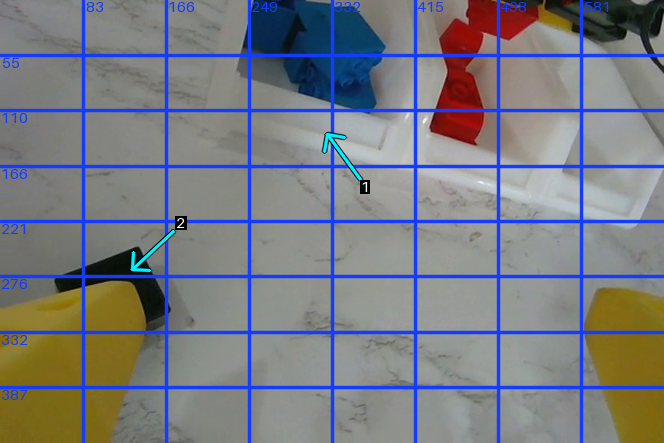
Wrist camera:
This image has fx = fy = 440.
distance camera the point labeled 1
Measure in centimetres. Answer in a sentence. The camera is separated from the point labeled 1 by 26.0 centimeters.
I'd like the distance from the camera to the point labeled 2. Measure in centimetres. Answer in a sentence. Measured from the camera, the point labeled 2 is 17.9 centimeters away.
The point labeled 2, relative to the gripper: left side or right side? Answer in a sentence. Relative to the gripper, the point labeled 2 is on the left.
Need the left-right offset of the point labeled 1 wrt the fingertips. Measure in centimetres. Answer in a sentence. The left-right offset of the point labeled 1 with respect to the end effector is 2.3 centimeters to the left.
